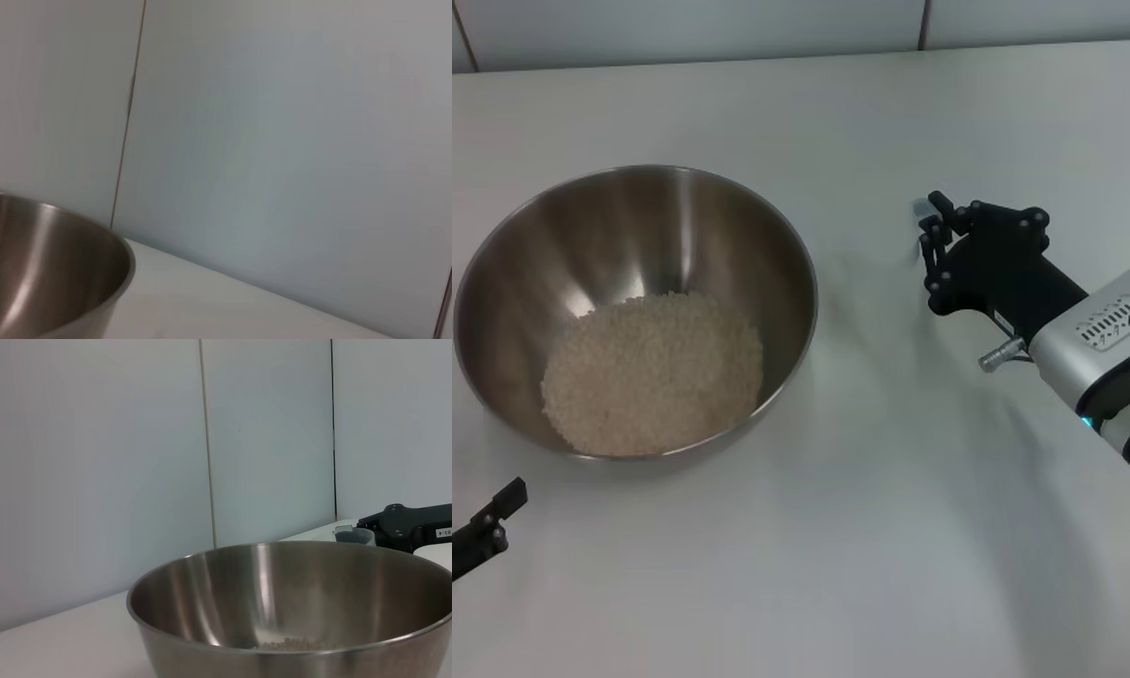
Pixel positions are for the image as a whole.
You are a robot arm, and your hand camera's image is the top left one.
foreground pick, the spot at <209, 42> vs the table near <233, 310>: The table near <233, 310>
depth reading for the pale wall panels near <282, 141>: 46.5 centimeters
the spot at <277, 53> depth value: 46.1 centimeters
sensor-to-spot at <36, 128> distance: 62.9 centimeters
camera depth of the spot at <264, 77>: 46.9 centimeters
camera-to-spot at <198, 278> distance: 47.0 centimeters
line length the spot at <337, 90> to the pale wall panels near <282, 141>: 7.8 centimeters
the spot at <316, 287>–the table near <233, 310> distance: 10.2 centimeters
